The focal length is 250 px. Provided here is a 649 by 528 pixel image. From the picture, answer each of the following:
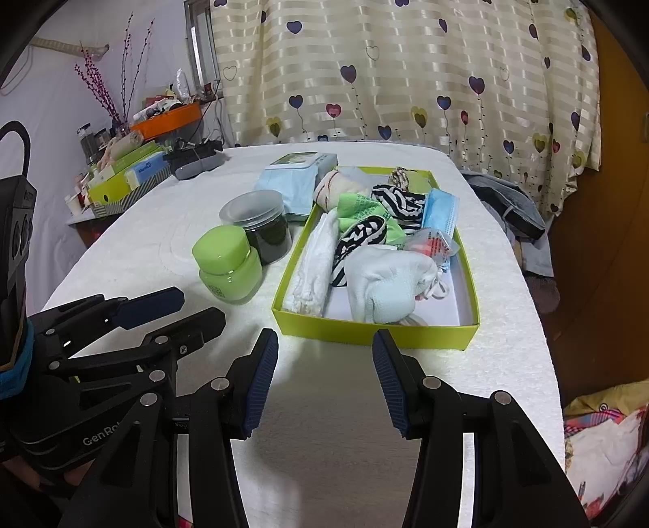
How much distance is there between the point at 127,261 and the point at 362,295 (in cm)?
37.1

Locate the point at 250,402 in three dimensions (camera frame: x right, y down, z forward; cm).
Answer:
(-2.4, 4.4, 7.3)

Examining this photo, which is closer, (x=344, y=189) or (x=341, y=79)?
(x=344, y=189)

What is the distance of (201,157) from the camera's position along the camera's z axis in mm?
533

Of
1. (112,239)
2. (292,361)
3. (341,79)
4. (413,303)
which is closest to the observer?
(413,303)

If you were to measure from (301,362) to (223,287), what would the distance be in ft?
0.309

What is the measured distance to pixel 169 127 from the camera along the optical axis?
0.670 meters

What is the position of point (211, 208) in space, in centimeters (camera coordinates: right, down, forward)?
(-19.3, -11.0, 39.1)

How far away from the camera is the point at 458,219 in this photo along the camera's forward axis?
0.298m

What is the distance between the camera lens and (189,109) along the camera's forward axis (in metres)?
0.703

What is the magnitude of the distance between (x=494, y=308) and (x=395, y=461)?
0.523 ft

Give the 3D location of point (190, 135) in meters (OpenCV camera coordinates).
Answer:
(-0.535, -0.554, 0.798)

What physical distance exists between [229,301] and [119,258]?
0.276 metres

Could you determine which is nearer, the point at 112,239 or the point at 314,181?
the point at 314,181

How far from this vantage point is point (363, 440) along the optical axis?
0.437 feet

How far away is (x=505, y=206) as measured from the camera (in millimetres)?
519

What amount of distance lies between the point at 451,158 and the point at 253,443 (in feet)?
2.917

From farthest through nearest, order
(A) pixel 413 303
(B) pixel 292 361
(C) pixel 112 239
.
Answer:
(C) pixel 112 239
(B) pixel 292 361
(A) pixel 413 303

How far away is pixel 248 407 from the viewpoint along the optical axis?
0.071m

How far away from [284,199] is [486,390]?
11.19 inches

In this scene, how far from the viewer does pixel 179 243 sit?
1.057ft

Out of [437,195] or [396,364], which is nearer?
[396,364]

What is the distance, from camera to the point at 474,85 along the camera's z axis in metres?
0.535
